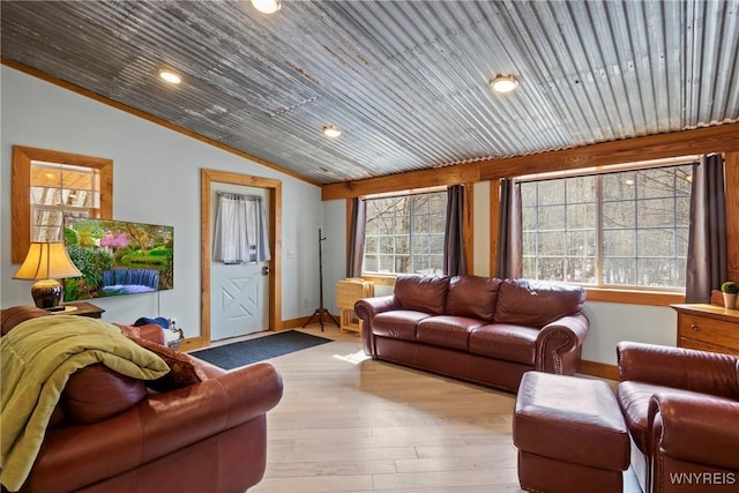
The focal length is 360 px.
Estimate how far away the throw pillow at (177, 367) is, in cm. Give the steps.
Opposite edges: (131, 339), (206, 378)
Physical size ~ 36.2 cm
Apparent size = sqrt((206 - 131)**2 + (378 - 339)**2) = 85 px
Depth = focal length * physical size / apparent size = 360 * 36.2 / 85 = 153.3 cm
